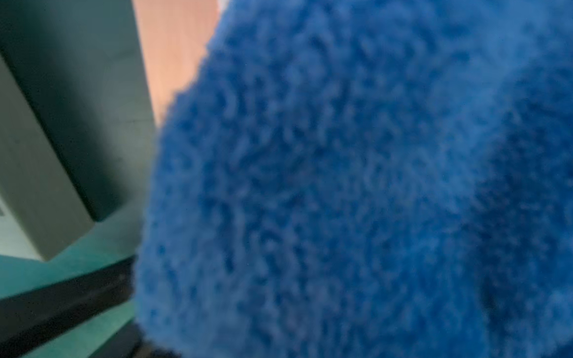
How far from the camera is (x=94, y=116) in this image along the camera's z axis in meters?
0.129

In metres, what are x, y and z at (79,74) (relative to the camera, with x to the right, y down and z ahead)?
(-0.065, -0.032, 0.121)

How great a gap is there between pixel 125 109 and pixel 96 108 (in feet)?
0.040

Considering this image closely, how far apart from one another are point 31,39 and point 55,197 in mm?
57

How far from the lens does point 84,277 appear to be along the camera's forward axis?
0.351 feet

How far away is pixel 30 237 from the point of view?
5.89 inches

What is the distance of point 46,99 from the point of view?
0.443 ft

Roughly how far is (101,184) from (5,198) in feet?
0.095

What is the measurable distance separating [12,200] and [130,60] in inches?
2.91

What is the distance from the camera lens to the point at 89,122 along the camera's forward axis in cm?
13.1

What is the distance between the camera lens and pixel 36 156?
0.144 m

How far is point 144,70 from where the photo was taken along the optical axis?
11.0cm

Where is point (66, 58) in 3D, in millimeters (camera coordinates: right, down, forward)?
(-68, -36, 120)

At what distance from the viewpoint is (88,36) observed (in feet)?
0.365

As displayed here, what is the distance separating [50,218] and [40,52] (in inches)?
2.44

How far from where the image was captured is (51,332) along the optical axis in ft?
0.335

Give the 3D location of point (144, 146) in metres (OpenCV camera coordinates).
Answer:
(-0.047, -0.011, 0.126)

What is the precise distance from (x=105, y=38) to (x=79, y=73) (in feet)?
0.062
